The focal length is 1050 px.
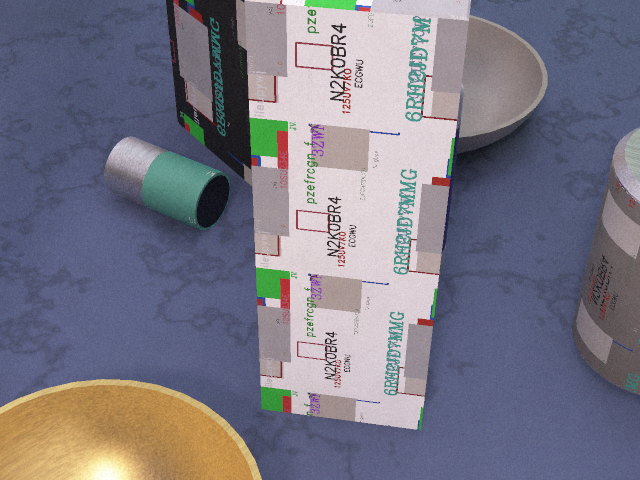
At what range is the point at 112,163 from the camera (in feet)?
1.859

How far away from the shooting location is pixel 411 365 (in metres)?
0.441

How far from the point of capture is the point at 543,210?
58.3 centimetres

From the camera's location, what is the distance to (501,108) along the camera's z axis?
0.641 metres

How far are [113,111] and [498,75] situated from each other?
0.240 metres

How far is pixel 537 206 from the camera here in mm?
586

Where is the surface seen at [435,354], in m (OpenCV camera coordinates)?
(0.055, 0.055, 0.503)

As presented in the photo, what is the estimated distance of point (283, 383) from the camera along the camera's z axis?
461mm

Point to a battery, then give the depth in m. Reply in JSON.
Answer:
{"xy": [167, 182], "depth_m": 0.553}

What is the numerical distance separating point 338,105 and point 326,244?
0.064m

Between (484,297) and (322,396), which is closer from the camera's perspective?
(322,396)

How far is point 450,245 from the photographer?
0.561 m

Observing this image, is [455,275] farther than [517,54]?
No

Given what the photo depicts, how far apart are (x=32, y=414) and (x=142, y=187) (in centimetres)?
16.8

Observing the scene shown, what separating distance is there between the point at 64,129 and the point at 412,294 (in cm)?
30.6

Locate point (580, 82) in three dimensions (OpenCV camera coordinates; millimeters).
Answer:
(168, -102, 680)

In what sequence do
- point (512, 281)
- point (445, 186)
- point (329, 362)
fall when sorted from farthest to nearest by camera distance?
1. point (512, 281)
2. point (329, 362)
3. point (445, 186)

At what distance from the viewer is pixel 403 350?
43.5cm
